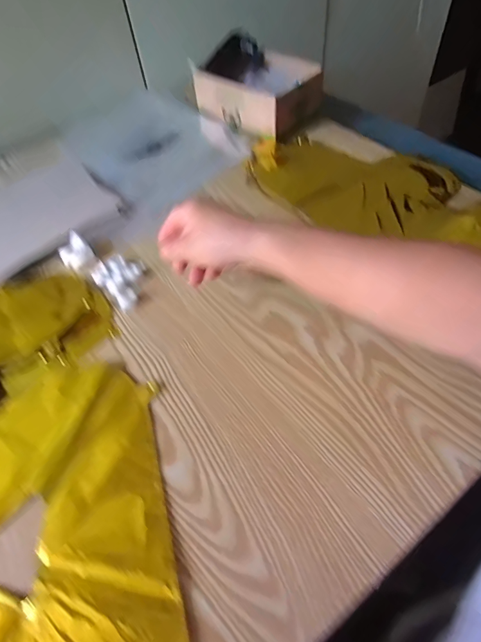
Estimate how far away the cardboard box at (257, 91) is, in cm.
65.5
